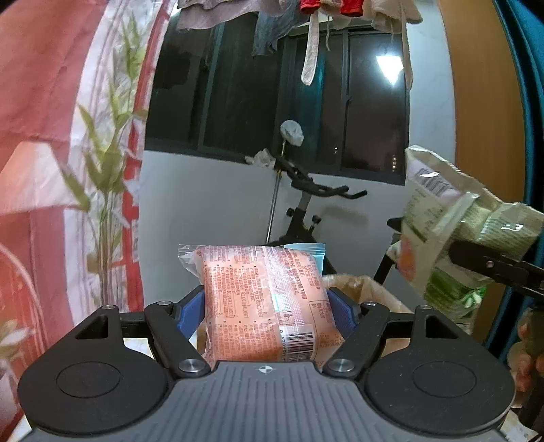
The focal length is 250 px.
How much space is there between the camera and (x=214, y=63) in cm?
132.1

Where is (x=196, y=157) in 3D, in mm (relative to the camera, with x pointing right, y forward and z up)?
(-363, 1289, 389)

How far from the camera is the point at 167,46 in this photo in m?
1.093

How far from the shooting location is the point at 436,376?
0.047 m

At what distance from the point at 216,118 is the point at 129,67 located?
3.283 ft

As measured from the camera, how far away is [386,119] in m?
1.414

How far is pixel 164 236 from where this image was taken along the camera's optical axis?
119.6 cm

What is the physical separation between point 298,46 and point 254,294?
235.6 centimetres

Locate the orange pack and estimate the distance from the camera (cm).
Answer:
[265, 299], 12.7 cm

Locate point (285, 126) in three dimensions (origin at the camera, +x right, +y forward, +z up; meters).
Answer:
(0.154, 1.774, 0.771)

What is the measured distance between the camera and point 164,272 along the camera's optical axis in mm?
1222

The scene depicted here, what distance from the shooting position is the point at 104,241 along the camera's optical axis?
1.961 ft

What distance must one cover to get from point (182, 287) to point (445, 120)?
5.897 feet

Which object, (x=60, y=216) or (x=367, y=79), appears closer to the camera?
(x=60, y=216)

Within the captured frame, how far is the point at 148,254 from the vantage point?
1131 mm

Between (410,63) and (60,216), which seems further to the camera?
(410,63)

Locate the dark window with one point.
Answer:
[374, 101]

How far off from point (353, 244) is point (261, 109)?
1.192 metres

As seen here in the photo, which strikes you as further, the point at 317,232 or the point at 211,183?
the point at 317,232
